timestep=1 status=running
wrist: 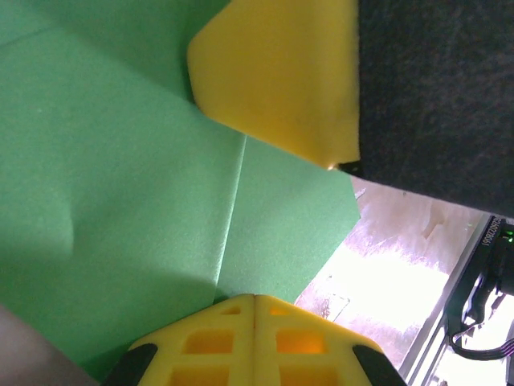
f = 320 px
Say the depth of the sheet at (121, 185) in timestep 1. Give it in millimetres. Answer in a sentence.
Seen from the camera, the sheet at (121, 185) in timestep 1 lies at a depth of 64 mm.
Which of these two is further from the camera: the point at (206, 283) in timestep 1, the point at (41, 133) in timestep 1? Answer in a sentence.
Out of the point at (206, 283) in timestep 1 and the point at (41, 133) in timestep 1, the one further from the camera is the point at (206, 283) in timestep 1.
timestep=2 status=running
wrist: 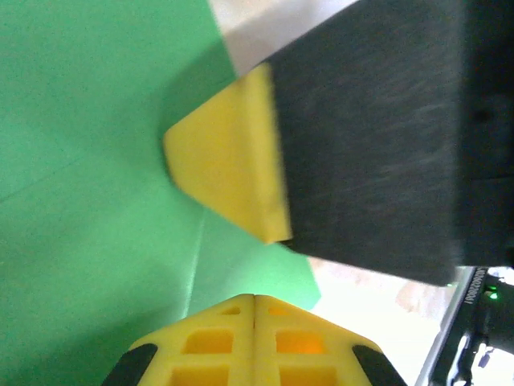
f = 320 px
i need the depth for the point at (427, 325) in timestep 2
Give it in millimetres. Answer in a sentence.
The point at (427, 325) in timestep 2 sits 232 mm from the camera.
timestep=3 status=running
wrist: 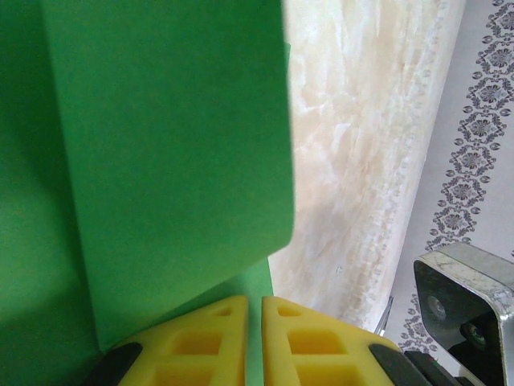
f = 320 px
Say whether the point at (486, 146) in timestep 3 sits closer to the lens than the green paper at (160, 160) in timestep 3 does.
no
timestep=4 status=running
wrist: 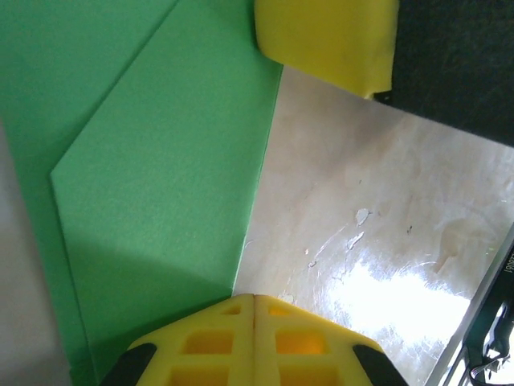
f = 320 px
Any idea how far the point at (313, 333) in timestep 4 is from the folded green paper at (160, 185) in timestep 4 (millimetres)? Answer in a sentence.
Measured point to point, the point at (313, 333) in timestep 4 and the folded green paper at (160, 185) in timestep 4 are 49 mm apart.
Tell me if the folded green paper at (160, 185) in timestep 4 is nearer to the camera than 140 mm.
yes
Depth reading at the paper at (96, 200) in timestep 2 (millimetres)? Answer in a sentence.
The range from the camera to the paper at (96, 200) in timestep 2 is 75 mm.
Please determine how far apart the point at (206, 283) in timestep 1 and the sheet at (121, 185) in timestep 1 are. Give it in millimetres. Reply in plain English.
Straight-line distance, the point at (206, 283) in timestep 1 to the sheet at (121, 185) in timestep 1: 35 mm.
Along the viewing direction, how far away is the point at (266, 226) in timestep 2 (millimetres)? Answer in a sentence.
The point at (266, 226) in timestep 2 lies at roughly 61 mm from the camera.
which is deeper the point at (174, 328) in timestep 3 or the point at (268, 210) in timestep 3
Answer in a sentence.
For the point at (174, 328) in timestep 3 versus the point at (268, 210) in timestep 3, the deeper object is the point at (268, 210) in timestep 3.
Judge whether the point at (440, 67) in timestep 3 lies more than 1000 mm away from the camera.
no
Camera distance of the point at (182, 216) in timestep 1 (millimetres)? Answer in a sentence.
The camera sees the point at (182, 216) in timestep 1 at a depth of 75 mm.
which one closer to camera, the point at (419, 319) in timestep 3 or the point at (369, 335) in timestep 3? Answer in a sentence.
Of the point at (419, 319) in timestep 3 and the point at (369, 335) in timestep 3, nearest the camera position is the point at (369, 335) in timestep 3.
